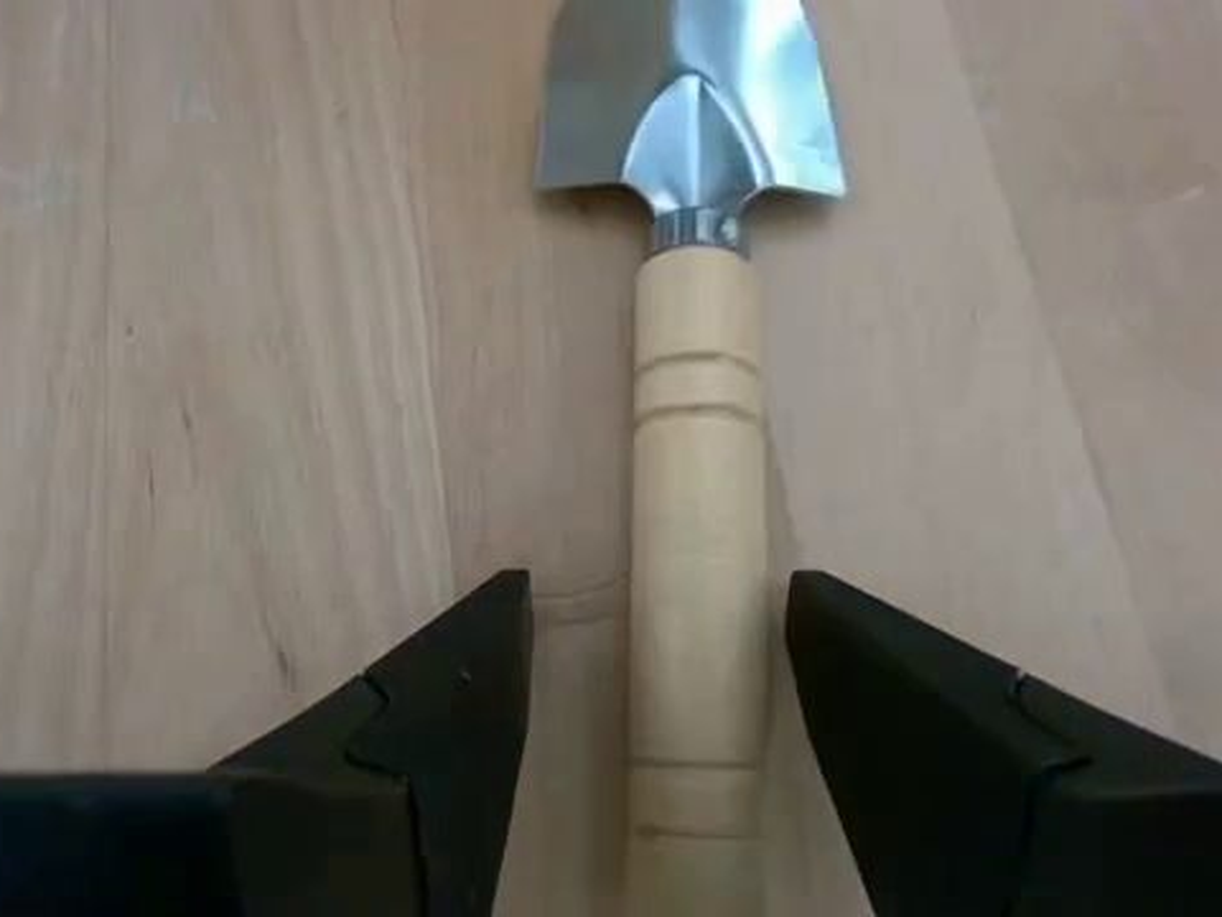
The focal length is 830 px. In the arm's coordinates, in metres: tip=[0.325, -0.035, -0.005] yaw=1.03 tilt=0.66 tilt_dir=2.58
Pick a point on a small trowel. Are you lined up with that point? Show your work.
Small trowel: pixel (693, 411)
Spot straight below the gripper: (656, 601)
Gap right in the image ~ 0.004 m
Gap up in the image ~ 0.024 m
Image right, in the arm's axes = (cos(yaw), sin(yaw)) = (cos(1.03), sin(1.03)) = (0.515, 0.857)
Image up, in the arm's axes = (-sin(yaw), cos(yaw)) = (-0.857, 0.515)
Move = gap right * image right + gap up * image up = 0.004 * (0.515, 0.857) + 0.024 * (-0.857, 0.515) = (-0.019, 0.016) m
Goal = tip + move = (0.325, -0.035) + (-0.019, 0.016) = (0.306, -0.019) m
Length of the move = sqrt((-0.019)**2 + 0.016**2) = 0.025 m
Lined up (within 0.02 m)? 0.025 >= 0.02, so no
